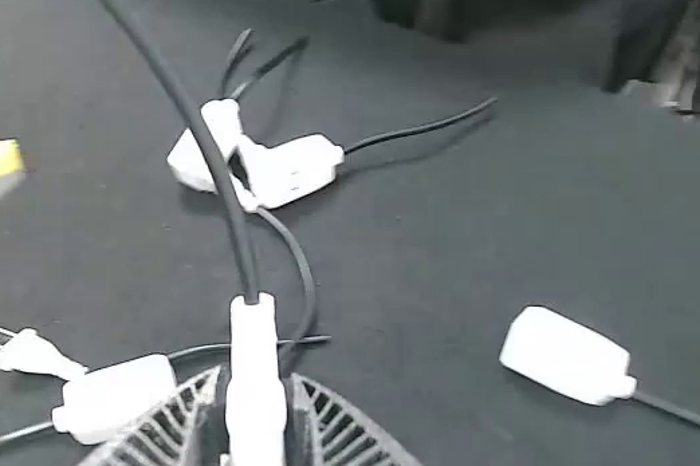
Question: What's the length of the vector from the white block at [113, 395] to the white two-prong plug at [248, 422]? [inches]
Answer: About 7.0 in

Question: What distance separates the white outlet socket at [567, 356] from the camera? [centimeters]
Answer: About 28.7 cm

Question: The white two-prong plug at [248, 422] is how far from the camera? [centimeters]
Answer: About 11.8 cm

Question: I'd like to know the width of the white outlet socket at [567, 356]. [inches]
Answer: About 1.3 in

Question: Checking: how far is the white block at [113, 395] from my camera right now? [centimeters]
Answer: About 27.8 cm

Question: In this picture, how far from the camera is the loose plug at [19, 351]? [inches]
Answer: About 11.9 in

